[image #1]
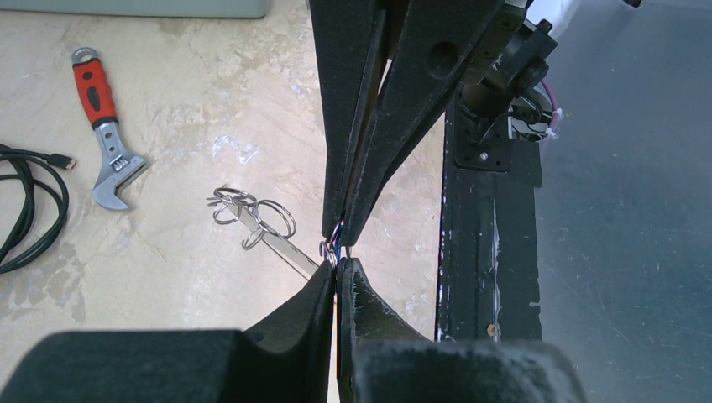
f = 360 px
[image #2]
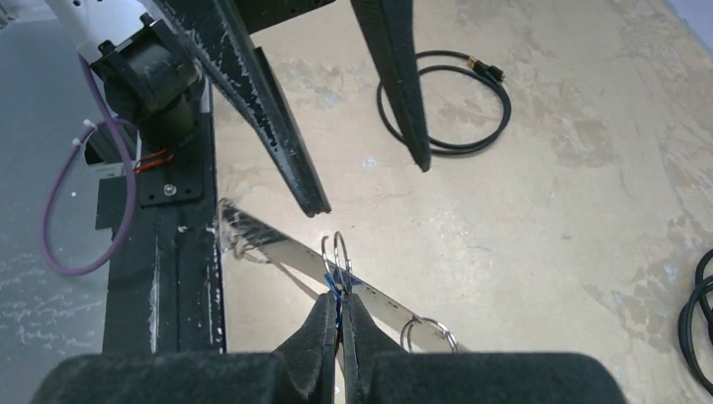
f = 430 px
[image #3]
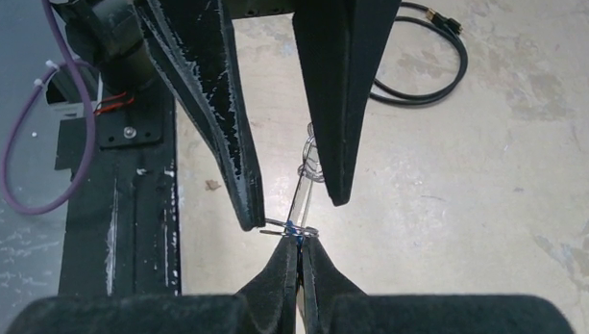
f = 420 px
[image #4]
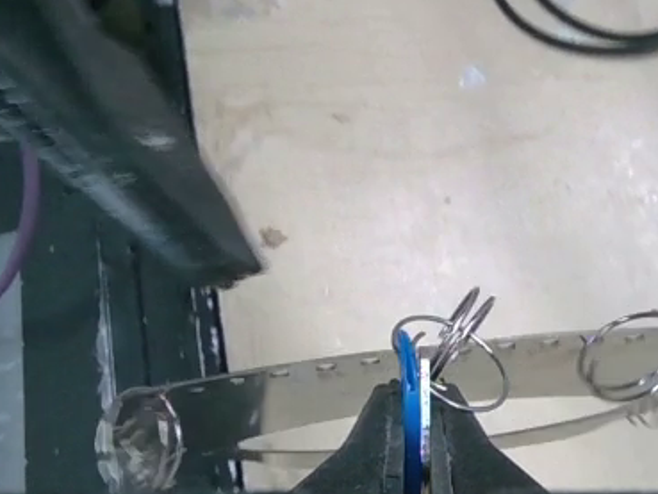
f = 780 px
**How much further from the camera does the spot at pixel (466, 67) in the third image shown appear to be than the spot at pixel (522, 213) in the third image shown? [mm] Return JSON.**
{"result_mm": 87}

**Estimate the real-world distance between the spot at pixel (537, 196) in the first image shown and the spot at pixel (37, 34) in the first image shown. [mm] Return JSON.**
{"result_mm": 710}

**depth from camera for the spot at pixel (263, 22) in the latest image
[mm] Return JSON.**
{"result_mm": 533}

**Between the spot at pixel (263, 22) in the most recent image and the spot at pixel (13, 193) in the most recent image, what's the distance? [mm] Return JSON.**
{"result_mm": 193}

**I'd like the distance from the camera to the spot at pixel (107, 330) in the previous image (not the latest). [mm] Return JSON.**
{"result_mm": 33}

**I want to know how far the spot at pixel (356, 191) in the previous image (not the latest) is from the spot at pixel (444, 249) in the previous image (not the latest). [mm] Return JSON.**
{"result_mm": 108}

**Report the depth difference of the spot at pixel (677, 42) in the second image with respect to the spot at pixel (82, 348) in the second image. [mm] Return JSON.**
{"result_mm": 252}

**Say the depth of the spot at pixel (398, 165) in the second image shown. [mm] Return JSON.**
{"result_mm": 514}

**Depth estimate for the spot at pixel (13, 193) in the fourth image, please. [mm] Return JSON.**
{"result_mm": 506}

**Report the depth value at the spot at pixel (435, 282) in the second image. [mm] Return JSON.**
{"result_mm": 441}

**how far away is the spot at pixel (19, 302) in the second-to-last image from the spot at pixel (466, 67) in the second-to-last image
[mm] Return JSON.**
{"result_mm": 559}

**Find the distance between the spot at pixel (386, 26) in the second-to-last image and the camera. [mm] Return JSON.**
{"result_mm": 114}

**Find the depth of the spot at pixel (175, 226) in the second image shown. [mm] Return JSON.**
{"result_mm": 461}

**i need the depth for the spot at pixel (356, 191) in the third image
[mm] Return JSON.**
{"result_mm": 455}

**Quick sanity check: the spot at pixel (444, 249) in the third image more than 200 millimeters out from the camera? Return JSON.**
{"result": true}

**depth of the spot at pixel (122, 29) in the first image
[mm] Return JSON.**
{"result_mm": 511}

